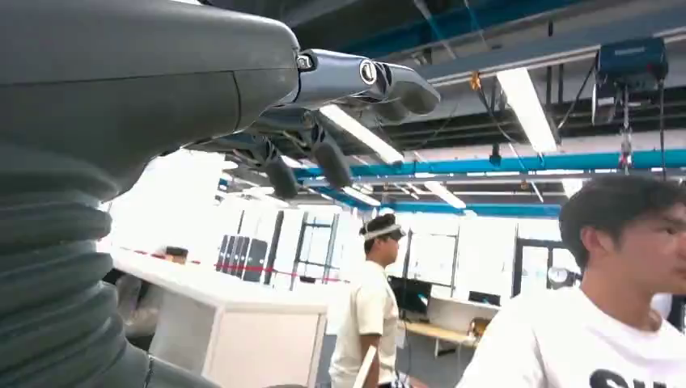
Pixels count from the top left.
Operator: How far back from the lens is the point at (x=476, y=330)? I need it in meters.
Robot: Around 2.49 meters.
